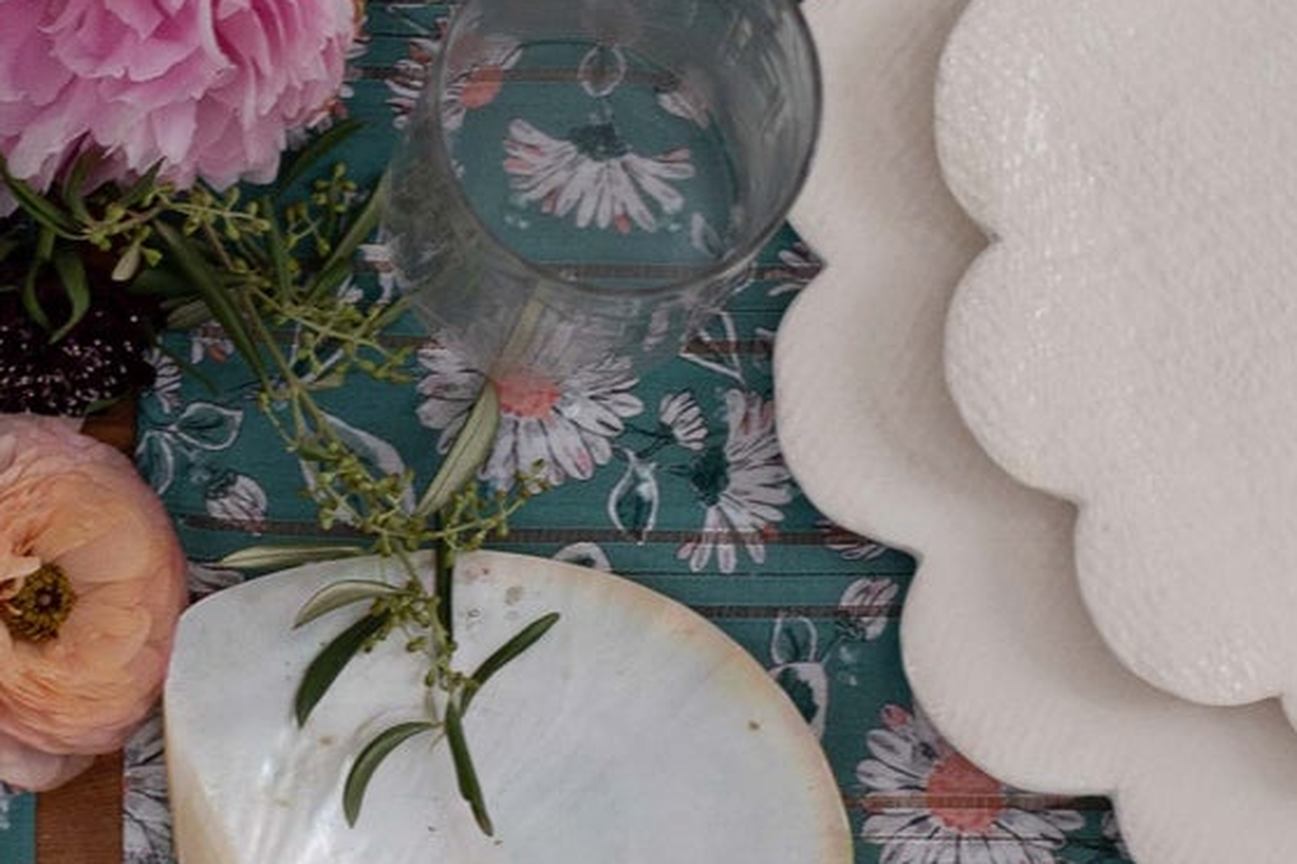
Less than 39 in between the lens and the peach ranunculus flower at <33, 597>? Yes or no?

yes

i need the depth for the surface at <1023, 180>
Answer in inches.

23.8 in

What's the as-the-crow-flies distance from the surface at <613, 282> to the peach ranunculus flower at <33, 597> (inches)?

4.4 in

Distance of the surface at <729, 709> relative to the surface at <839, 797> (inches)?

1.0 in

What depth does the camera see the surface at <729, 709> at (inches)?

24.0 in

